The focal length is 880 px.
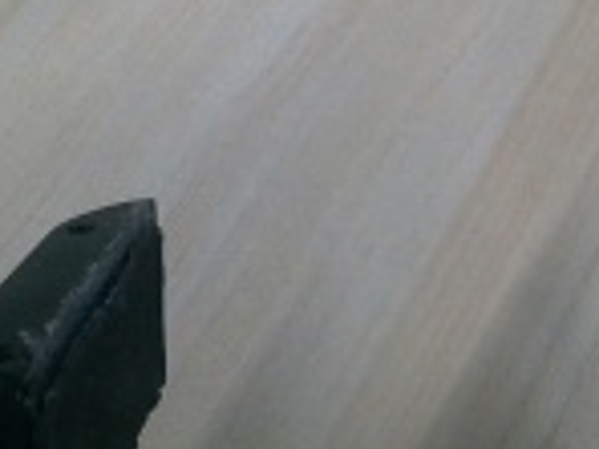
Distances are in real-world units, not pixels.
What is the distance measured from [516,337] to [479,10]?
60mm

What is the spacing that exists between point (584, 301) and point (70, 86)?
0.296ft

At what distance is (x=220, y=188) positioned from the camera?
14.2 centimetres

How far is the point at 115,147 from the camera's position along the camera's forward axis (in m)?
0.144

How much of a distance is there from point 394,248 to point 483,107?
0.030 meters

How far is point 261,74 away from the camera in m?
0.150

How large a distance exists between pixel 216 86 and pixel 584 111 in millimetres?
63

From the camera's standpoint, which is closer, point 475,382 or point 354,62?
point 475,382

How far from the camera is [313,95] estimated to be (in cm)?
14.8

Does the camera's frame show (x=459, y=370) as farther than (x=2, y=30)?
No

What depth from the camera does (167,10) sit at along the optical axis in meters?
0.154

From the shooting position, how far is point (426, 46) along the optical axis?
0.499ft

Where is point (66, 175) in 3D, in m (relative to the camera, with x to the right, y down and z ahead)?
(-0.036, -0.008, 0.142)

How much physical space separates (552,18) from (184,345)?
0.086m

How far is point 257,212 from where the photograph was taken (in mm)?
140

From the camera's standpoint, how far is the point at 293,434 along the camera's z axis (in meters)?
0.127

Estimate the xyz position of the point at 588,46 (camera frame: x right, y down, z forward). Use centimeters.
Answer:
(5.2, -3.2, 15.3)

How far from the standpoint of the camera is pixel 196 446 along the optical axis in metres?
0.126

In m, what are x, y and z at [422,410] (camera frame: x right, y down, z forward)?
(0.018, 0.027, 0.128)
